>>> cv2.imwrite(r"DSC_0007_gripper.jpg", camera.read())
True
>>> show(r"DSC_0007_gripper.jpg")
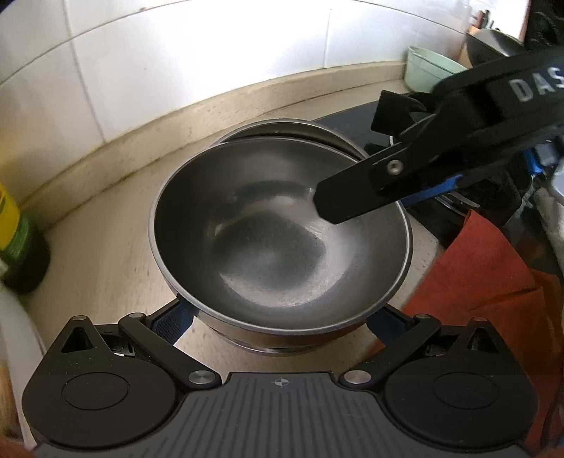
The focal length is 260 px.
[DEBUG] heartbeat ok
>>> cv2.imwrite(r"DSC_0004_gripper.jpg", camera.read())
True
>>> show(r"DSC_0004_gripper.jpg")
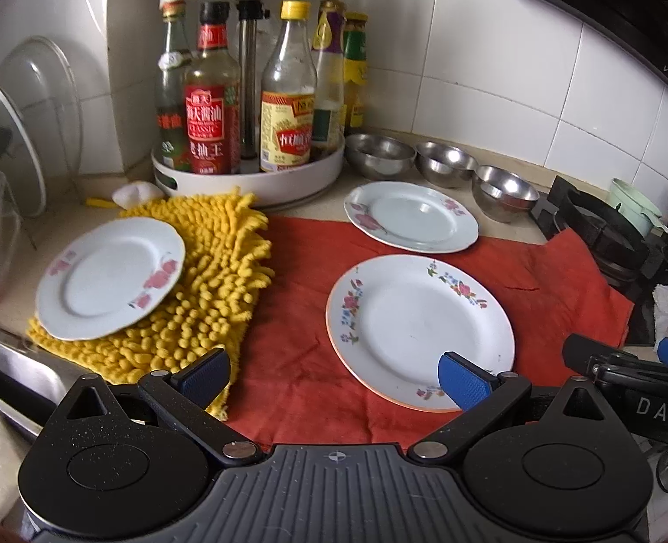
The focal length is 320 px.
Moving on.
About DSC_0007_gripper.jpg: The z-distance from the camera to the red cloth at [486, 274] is 0.172 m.
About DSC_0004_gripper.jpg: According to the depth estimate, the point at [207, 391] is 0.110 m from the camera.
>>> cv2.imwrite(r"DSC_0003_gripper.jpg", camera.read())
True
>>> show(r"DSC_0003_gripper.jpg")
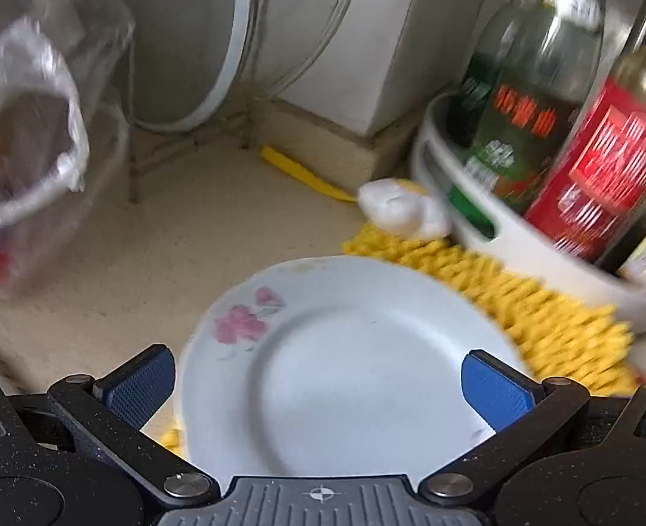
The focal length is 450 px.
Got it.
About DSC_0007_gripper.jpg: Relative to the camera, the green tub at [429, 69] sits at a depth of 0.343 m.
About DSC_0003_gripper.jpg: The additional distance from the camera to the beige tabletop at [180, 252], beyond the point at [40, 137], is 0.074 m.
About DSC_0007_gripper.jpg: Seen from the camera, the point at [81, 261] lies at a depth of 0.186 m.
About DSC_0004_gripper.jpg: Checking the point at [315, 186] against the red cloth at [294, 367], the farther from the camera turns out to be the point at [315, 186].
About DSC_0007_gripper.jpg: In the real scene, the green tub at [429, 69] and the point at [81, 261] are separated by 0.563 m, point to point.
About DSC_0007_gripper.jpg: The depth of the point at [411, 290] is 0.186 m.
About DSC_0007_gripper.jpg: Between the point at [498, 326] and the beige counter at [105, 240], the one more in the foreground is the point at [498, 326].
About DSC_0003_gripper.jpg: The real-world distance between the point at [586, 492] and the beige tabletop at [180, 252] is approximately 0.247 m.
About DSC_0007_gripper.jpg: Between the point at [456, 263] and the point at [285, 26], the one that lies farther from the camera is the point at [285, 26].
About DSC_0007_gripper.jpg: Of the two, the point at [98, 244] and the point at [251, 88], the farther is the point at [251, 88].
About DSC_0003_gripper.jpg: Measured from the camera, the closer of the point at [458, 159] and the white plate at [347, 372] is the white plate at [347, 372].
